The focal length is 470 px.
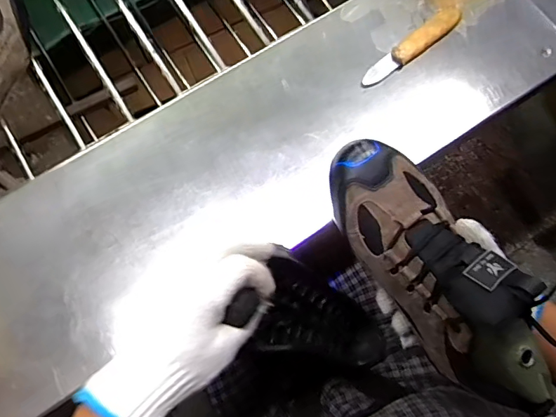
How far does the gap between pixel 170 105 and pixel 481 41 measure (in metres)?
0.41

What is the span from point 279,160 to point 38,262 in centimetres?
29.0

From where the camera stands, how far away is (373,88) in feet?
1.89

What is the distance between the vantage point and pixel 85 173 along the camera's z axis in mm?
554

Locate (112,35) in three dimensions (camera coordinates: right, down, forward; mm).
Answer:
(-356, -374, 1043)

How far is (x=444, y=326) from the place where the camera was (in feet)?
1.30

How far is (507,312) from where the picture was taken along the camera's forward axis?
0.35 meters

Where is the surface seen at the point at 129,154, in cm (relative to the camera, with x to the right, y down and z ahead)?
(-17.3, -6.4, 56.2)

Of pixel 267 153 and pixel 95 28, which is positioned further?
pixel 95 28

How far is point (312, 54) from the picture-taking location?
1.961 feet

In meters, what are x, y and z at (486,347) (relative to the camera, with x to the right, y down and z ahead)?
(0.174, 0.116, 0.382)

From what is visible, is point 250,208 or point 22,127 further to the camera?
point 22,127

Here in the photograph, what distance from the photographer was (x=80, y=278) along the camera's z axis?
524 mm

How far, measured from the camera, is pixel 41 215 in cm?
54.6

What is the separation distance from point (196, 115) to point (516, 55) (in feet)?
1.36

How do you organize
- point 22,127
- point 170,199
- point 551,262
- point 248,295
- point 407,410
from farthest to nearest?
point 551,262 > point 22,127 > point 170,199 > point 407,410 > point 248,295

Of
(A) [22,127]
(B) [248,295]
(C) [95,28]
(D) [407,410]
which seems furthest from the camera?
(C) [95,28]

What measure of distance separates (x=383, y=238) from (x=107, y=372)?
246 millimetres

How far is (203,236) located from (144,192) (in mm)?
90

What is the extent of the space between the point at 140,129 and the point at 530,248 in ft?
3.65

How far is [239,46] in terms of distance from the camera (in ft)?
3.38

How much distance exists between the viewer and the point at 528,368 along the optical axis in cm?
37.6
